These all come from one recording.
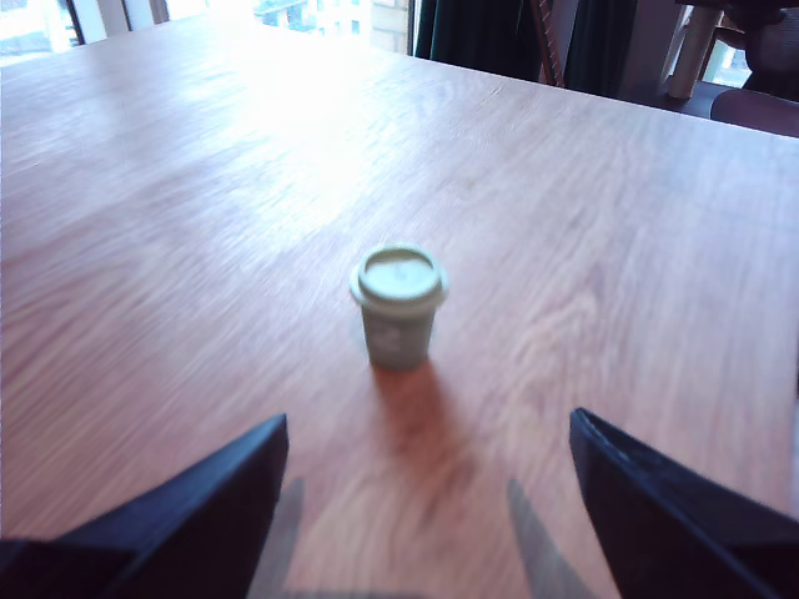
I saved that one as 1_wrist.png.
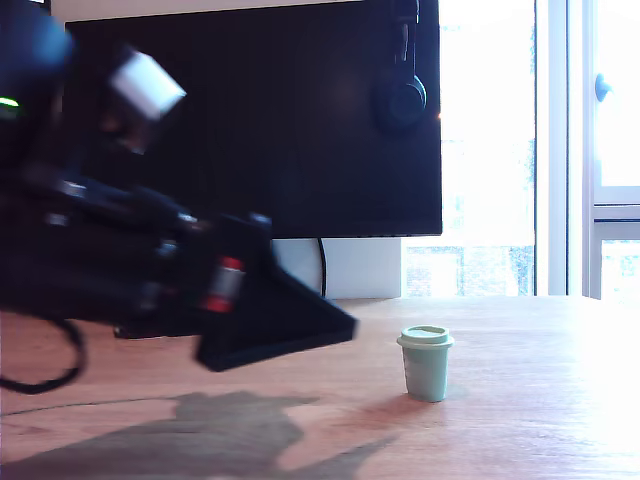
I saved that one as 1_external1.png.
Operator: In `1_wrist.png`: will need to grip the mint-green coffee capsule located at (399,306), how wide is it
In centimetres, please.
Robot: roughly 2.8 cm
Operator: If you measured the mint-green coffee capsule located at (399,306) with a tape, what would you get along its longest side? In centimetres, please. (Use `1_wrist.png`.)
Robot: roughly 4.9 cm
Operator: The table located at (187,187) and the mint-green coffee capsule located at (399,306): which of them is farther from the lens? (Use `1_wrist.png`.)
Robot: the table
